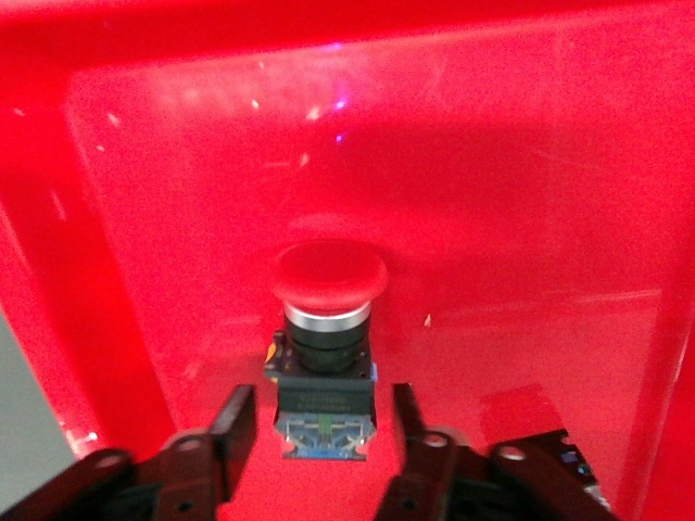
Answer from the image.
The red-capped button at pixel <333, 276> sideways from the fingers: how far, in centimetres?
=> 0.5 cm to the right
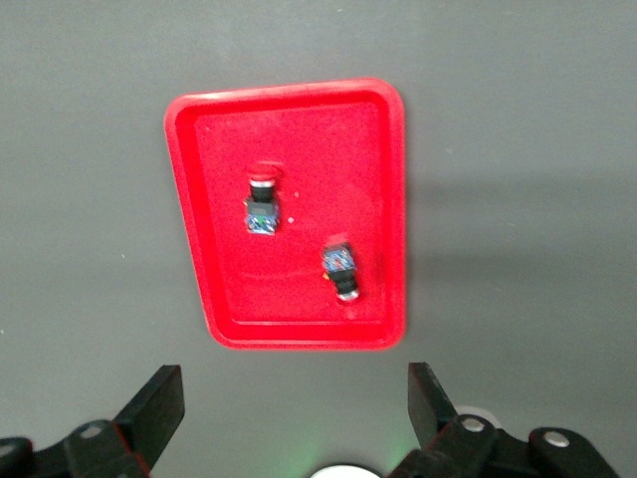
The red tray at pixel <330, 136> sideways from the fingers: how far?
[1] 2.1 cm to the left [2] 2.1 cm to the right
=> [2]
